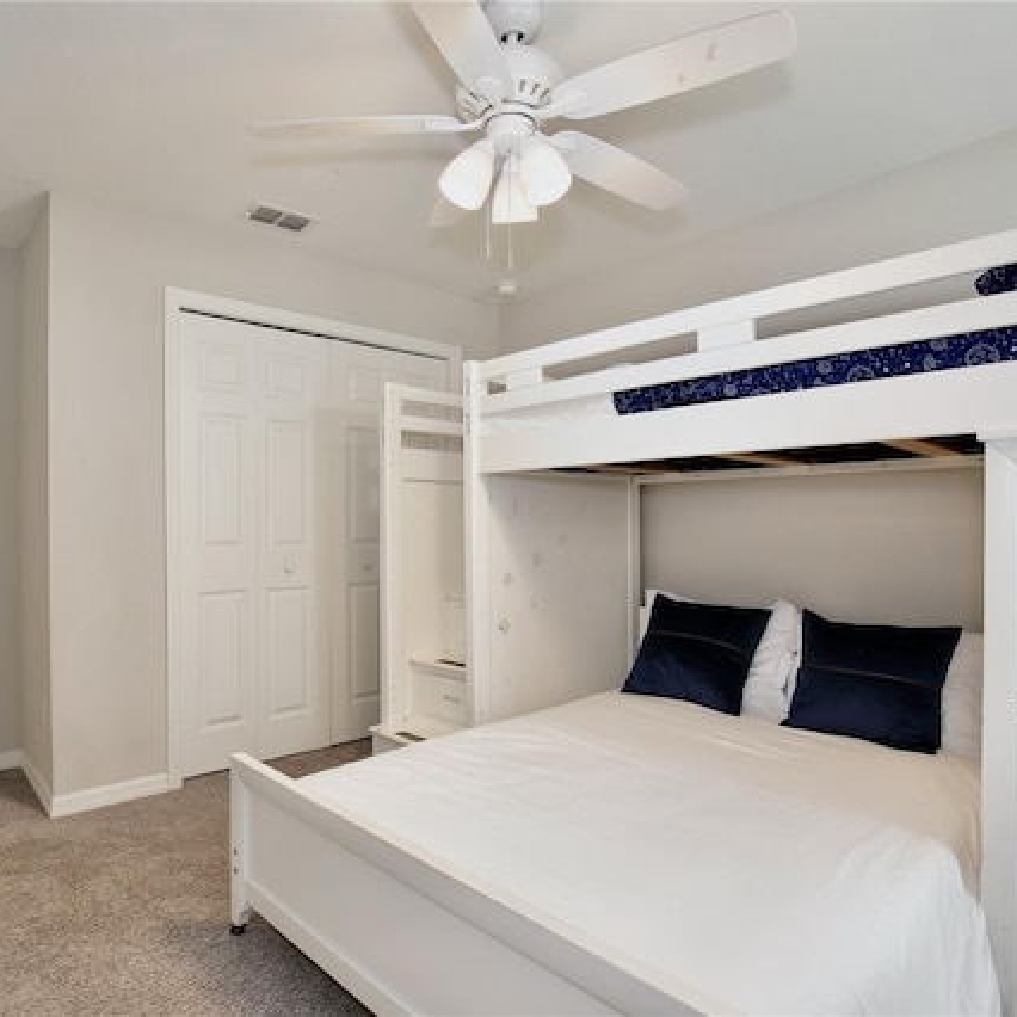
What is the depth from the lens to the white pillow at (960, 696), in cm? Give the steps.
Opposite edges: (966, 631), (960, 758)
Real size parallel to the image plane: about 39.3 cm
Size in pixels = sqrt((966 - 960)^2 + (758 - 631)^2) = 127 px
Focal length: about 740 px
Distance = focal length * real size / size in pixels = 740 * 39.3 / 127 = 229.0 cm
